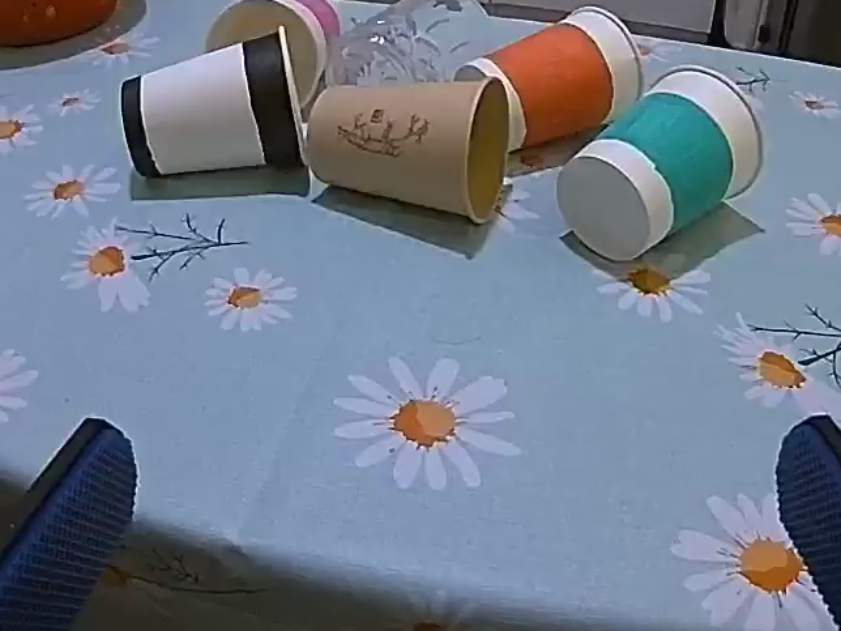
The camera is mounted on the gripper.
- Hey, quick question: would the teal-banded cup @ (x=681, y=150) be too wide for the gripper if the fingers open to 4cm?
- Yes.
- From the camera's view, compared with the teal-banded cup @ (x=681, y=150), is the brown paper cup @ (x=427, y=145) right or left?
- Left.
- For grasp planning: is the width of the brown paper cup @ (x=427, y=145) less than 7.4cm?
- Yes.
